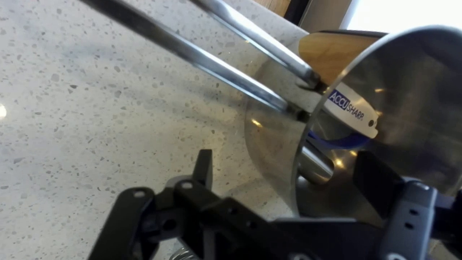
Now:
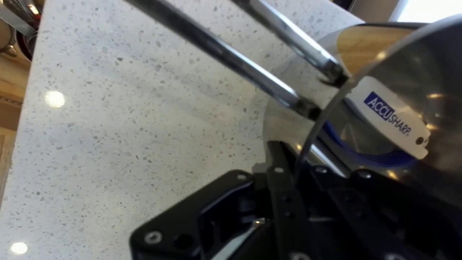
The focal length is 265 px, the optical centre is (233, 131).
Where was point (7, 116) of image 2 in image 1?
out of view
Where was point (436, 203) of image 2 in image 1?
on the gripper
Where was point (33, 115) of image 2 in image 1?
out of view
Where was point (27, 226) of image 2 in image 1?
out of view
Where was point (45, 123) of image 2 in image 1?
out of view
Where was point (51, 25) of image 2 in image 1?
out of view
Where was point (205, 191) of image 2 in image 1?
on the gripper
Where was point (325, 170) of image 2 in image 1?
on the gripper
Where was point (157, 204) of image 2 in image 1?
hidden
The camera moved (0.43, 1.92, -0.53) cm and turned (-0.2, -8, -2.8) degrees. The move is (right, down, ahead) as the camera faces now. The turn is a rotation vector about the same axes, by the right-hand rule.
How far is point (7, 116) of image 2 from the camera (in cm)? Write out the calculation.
Same point in image 1: out of view, so can't triangulate
Depth ≈ 46.0 cm
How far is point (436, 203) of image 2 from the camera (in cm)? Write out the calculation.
Same point in image 1: it moves with the camera, so can't triangulate
Depth ≈ 10.3 cm
